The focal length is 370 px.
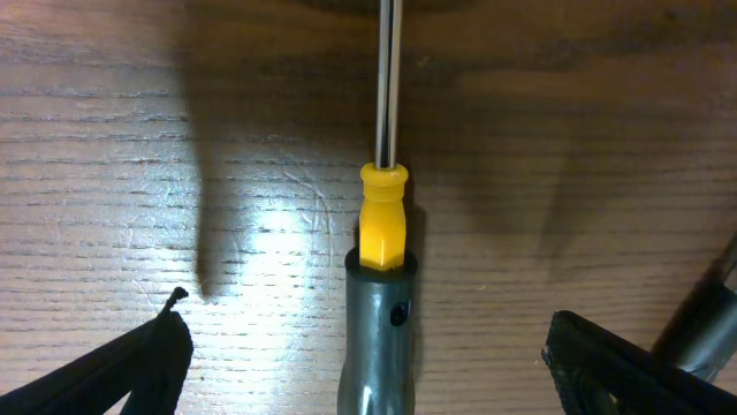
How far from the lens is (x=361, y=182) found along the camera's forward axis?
93mm

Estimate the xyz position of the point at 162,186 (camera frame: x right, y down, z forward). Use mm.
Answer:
(-49, -5, 91)

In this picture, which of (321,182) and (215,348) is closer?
(321,182)

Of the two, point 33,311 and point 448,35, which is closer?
point 448,35

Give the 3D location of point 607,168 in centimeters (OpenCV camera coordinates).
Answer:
(6.2, -0.9, 9.5)

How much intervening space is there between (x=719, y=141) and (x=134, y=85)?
0.140m

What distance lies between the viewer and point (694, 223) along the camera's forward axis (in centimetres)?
10.4

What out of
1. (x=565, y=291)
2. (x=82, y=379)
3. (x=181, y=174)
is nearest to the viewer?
(x=82, y=379)

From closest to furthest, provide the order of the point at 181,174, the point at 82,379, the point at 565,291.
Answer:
the point at 82,379 → the point at 181,174 → the point at 565,291

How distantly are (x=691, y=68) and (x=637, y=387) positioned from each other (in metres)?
0.072

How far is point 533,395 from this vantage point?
0.133 meters

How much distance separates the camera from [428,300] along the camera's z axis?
0.363ft

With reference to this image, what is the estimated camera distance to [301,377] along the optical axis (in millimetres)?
123

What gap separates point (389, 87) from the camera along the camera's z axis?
0.263 ft

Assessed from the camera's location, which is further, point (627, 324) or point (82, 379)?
point (627, 324)

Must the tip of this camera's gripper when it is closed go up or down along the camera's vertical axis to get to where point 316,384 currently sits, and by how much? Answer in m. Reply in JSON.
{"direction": "down", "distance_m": 0.025}

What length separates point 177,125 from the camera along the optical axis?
8.5 centimetres

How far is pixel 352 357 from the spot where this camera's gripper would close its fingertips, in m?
0.007

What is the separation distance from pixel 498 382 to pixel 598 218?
2.61 inches

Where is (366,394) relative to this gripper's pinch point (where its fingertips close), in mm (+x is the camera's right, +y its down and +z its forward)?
(1, 16, 5)

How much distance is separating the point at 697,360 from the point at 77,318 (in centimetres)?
18.7

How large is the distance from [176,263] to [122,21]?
0.194 feet

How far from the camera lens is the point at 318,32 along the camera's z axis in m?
0.078

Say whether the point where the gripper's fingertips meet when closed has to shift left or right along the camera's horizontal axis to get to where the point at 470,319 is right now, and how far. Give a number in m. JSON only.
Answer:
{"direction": "right", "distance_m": 0.033}

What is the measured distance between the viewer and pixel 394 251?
87 millimetres

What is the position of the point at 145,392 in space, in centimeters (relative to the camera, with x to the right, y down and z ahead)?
(-4.8, 4.1, 8.1)

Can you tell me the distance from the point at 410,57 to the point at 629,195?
70 mm
